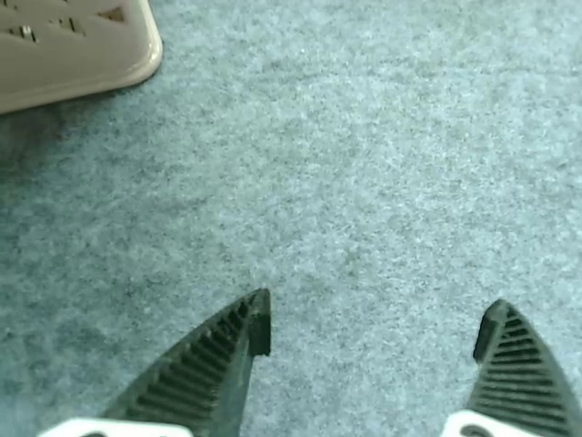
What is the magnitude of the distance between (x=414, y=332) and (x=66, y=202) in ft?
0.480

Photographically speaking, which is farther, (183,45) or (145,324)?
(183,45)

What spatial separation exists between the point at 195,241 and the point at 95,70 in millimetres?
85

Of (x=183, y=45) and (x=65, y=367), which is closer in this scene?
(x=65, y=367)

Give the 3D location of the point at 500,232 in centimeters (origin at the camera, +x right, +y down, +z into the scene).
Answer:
(8.5, 0.6, 17.8)

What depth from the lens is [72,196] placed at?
163 mm

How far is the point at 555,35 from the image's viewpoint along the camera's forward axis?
0.699 feet

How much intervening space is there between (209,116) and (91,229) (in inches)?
2.66

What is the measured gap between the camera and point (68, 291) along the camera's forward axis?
0.496ft

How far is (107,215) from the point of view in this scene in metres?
0.163

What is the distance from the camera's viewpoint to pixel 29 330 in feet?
0.477

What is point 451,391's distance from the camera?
16.0 centimetres

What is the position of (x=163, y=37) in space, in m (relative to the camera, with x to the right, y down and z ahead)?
(-0.065, -0.084, 0.192)

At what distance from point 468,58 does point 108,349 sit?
0.669ft

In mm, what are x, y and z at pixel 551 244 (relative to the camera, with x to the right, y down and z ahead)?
(108, 11, 180)

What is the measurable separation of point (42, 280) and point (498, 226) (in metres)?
0.184

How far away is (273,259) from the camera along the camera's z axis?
0.165 m

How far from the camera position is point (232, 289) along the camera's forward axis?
162 millimetres

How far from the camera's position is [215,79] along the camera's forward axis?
187 mm

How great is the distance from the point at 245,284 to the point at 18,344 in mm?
82
